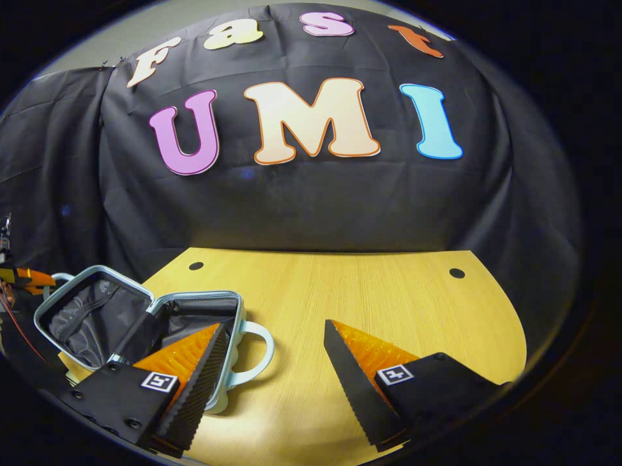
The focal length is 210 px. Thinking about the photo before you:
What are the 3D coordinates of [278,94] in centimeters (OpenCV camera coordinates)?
(-7.3, -48.9, 50.9)

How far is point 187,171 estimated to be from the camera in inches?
23.79

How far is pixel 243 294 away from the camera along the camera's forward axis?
52.6 centimetres

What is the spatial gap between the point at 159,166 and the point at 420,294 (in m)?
1.003

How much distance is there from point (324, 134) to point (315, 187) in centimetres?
18.6

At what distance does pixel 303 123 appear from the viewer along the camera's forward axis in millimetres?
543

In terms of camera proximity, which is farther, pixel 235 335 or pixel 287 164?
pixel 287 164

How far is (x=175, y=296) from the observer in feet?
1.309

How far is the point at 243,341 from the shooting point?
0.374m

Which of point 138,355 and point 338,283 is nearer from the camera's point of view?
point 138,355

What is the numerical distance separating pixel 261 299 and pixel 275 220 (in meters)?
0.300

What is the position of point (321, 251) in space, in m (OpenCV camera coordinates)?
(0.039, 0.073, 0.735)

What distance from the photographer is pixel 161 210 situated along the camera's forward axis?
68.8cm

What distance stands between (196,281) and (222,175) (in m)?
0.405

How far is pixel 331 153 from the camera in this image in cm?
57.5

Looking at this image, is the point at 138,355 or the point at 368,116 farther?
the point at 368,116

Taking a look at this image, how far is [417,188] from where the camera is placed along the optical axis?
0.601m
